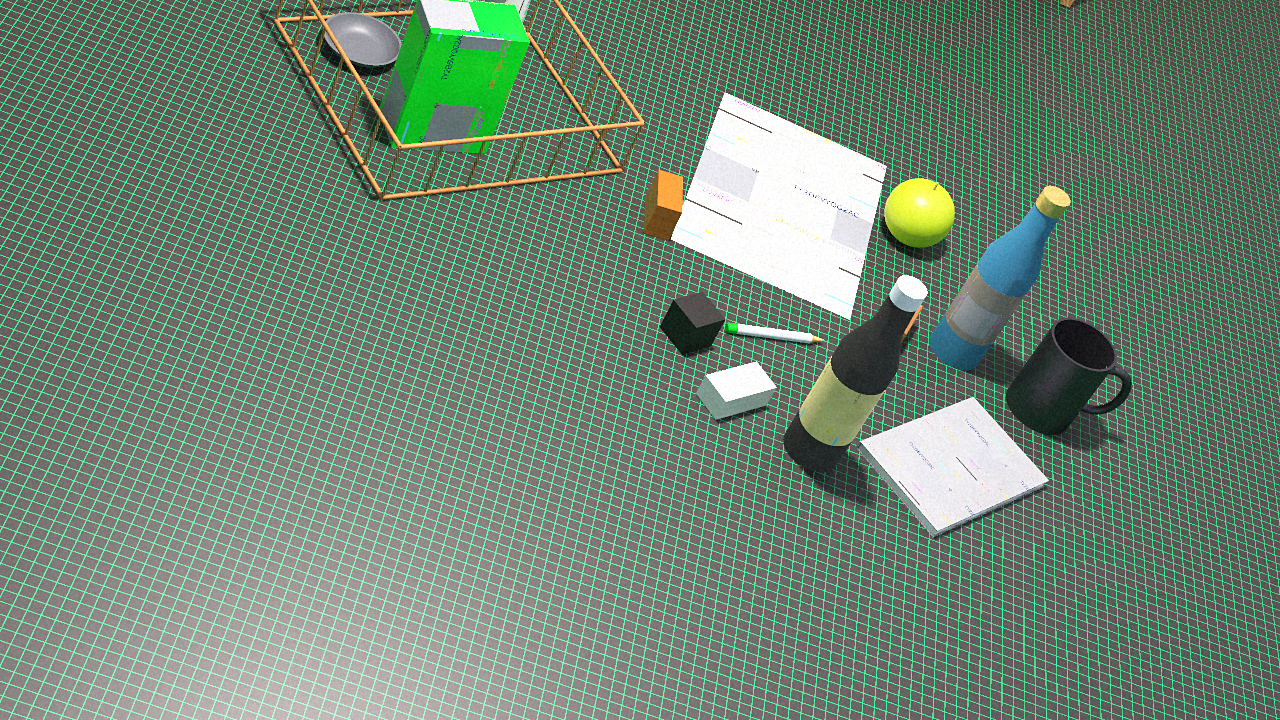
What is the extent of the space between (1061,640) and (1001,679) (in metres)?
0.098

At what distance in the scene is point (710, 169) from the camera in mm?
2244

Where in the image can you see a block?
(663, 205)

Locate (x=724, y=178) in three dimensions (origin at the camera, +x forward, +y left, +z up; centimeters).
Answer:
(224.2, -9.4, 20.2)

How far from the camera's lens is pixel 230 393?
177.1 centimetres

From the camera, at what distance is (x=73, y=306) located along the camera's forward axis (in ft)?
5.828

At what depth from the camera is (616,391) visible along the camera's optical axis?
6.386 ft

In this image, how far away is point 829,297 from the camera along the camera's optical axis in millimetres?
2163

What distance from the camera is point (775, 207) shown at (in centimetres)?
223.9

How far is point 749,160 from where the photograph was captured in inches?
89.84

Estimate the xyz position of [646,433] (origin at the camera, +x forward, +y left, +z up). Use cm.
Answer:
(192.1, -0.6, -7.0)

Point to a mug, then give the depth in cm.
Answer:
(1065, 377), 207.8 cm

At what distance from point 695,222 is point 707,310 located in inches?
7.27

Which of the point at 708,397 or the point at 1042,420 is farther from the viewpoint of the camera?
the point at 1042,420

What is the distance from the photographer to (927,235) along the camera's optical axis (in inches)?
88.09

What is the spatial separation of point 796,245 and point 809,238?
0.97 inches

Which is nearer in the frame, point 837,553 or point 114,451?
point 114,451

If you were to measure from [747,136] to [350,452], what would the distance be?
29.16 inches

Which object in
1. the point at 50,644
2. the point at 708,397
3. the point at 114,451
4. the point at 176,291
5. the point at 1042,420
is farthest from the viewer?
the point at 1042,420
